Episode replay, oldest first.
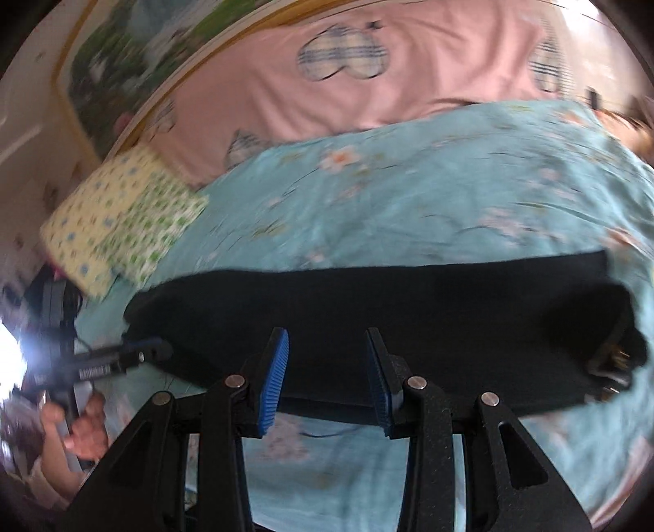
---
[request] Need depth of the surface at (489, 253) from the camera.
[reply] Roughly 20 centimeters.
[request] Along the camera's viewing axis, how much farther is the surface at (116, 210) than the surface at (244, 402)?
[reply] Roughly 52 centimeters.
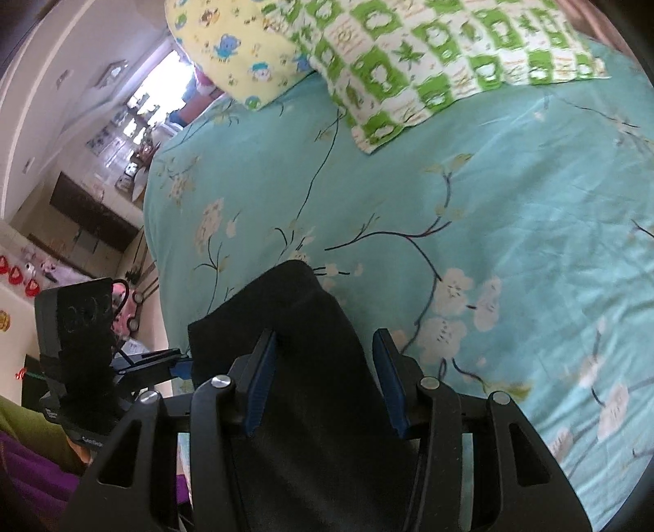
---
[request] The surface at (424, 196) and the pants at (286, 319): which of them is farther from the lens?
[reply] The surface at (424, 196).
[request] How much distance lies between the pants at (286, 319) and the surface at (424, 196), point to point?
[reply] Roughly 12 centimeters.
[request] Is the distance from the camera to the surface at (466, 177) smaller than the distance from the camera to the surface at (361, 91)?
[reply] Yes.
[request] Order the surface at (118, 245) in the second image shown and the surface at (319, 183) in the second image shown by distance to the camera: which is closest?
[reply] The surface at (319, 183) in the second image shown.
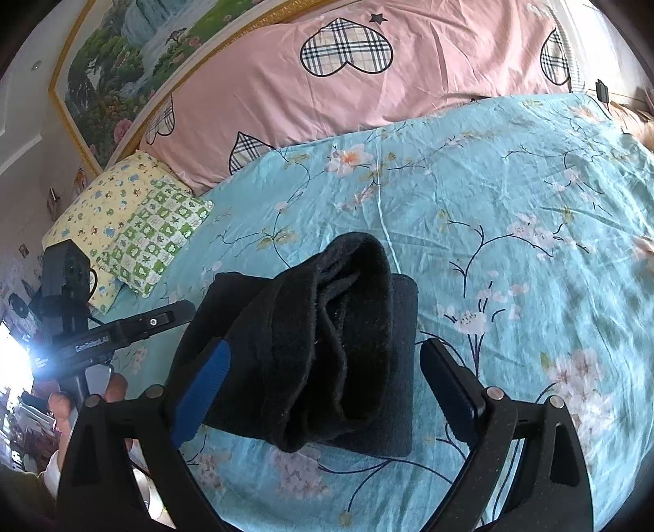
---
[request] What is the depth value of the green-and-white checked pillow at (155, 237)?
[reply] Roughly 60 centimeters.
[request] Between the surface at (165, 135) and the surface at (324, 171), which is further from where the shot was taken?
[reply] The surface at (165, 135).
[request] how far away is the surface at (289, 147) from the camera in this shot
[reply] Roughly 61 centimeters.
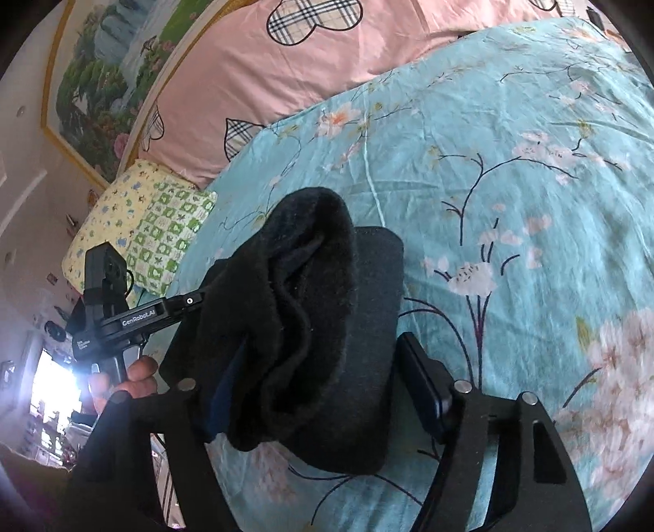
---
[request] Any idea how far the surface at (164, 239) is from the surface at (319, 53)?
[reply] Roughly 63 centimeters.
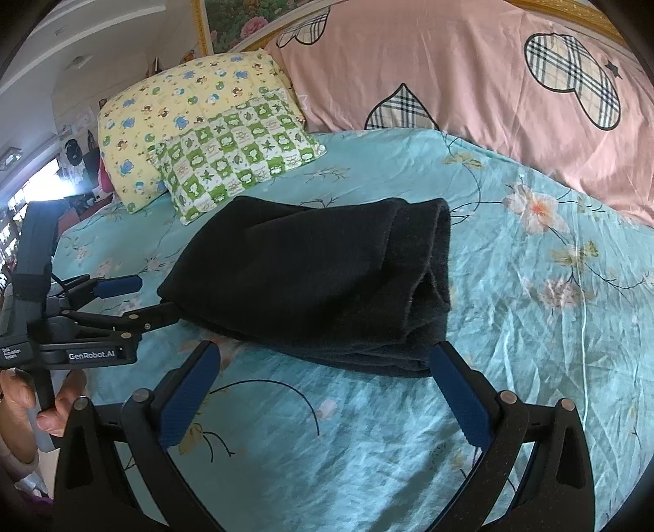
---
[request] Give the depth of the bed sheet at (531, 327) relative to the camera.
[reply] Roughly 15 centimeters.
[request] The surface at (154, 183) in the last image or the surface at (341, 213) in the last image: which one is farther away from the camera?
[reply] The surface at (154, 183) in the last image.
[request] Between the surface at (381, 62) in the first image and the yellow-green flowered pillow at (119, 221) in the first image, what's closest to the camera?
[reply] The surface at (381, 62) in the first image.
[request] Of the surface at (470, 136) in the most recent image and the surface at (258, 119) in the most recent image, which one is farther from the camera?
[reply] The surface at (258, 119) in the most recent image.
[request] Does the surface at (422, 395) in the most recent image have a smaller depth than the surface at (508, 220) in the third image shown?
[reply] Yes.
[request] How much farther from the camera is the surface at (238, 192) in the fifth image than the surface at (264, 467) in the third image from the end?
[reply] 32 centimeters.
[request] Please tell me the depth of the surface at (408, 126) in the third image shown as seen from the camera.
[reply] Roughly 47 centimeters.
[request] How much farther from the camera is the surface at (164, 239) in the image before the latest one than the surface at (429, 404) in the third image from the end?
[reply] 48 centimeters.
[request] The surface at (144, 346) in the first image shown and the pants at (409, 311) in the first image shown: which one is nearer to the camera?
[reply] The pants at (409, 311) in the first image shown.
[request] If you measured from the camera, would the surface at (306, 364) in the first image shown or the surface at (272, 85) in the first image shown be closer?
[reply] The surface at (306, 364) in the first image shown.
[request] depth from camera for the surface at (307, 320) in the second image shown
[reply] Roughly 13 centimeters.
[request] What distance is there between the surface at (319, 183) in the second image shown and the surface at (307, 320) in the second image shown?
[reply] Roughly 14 centimeters.
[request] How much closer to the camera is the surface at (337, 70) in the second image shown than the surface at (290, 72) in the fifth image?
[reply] 31 centimeters.
